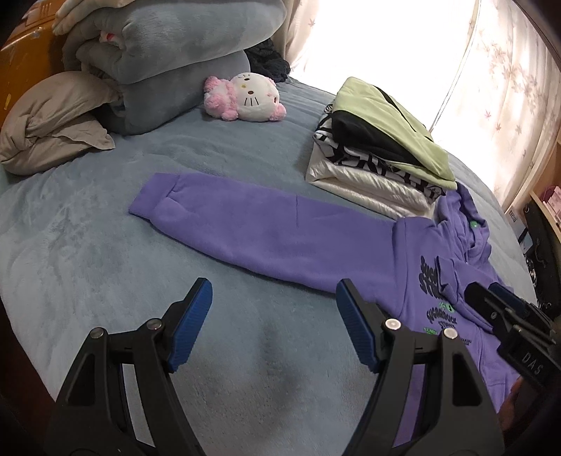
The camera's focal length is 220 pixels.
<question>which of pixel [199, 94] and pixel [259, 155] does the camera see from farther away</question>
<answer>pixel [199, 94]</answer>
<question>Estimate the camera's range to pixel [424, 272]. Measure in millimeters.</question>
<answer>325</answer>
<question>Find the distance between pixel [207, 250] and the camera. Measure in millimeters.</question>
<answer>267</answer>
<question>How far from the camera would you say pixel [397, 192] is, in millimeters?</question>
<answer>387</answer>
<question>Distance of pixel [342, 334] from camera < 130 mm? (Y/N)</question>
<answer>N</answer>
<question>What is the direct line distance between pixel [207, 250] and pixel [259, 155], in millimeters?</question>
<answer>271</answer>
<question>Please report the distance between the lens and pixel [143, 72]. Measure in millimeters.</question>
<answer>338</answer>
